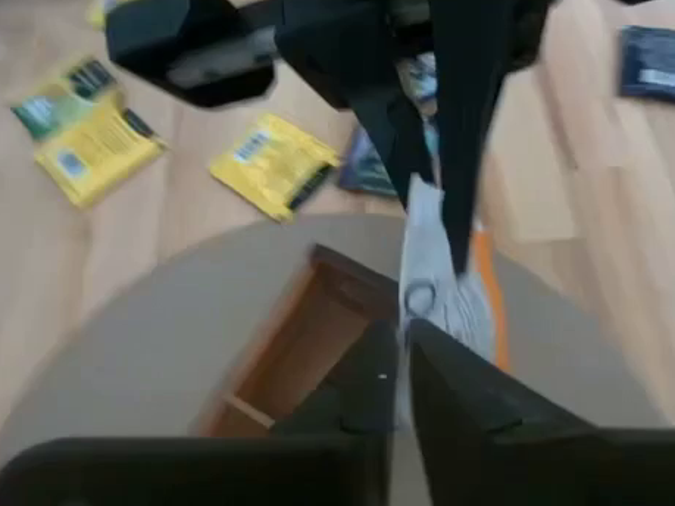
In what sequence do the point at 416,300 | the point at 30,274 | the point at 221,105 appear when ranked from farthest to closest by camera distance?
the point at 30,274
the point at 221,105
the point at 416,300

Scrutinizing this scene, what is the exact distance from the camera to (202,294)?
0.299 meters

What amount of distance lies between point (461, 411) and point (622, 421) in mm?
233

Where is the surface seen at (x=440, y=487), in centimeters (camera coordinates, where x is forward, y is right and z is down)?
(7.7, 1.7, 3.9)

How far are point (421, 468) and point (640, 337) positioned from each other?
0.479 feet

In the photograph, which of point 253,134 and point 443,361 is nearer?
point 443,361

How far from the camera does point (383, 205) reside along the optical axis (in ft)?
1.042

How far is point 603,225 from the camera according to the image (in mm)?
296

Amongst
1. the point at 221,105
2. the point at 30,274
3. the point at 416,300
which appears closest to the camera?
the point at 416,300

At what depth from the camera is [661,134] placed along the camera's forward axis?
32.1 cm

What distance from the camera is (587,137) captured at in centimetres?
32.6

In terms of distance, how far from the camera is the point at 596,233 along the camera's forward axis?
0.294 metres

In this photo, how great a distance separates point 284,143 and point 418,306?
25.1 centimetres

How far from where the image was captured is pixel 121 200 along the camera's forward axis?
0.338m

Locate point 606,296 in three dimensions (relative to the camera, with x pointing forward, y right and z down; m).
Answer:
(0.276, 0.161, 0.026)

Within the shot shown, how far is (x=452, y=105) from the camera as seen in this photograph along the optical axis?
12.7cm

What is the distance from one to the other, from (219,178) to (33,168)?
0.144 meters

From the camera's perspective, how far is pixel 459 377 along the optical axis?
0.243 ft

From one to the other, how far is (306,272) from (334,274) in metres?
0.015

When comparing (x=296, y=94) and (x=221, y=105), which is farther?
(x=296, y=94)

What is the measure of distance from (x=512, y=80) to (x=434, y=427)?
1.110 feet

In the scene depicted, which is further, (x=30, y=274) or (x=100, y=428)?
(x=30, y=274)

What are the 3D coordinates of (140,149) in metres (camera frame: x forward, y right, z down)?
(0.352, -0.142, -0.075)
